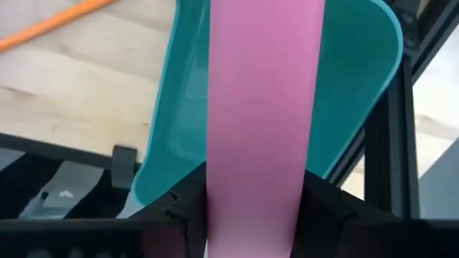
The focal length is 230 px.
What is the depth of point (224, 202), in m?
0.08
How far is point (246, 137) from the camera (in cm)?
6.9
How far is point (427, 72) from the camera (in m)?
0.22
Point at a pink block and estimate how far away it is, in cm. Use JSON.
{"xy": [267, 31], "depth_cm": 6.0}
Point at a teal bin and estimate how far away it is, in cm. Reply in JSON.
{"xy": [362, 45], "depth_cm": 15.8}
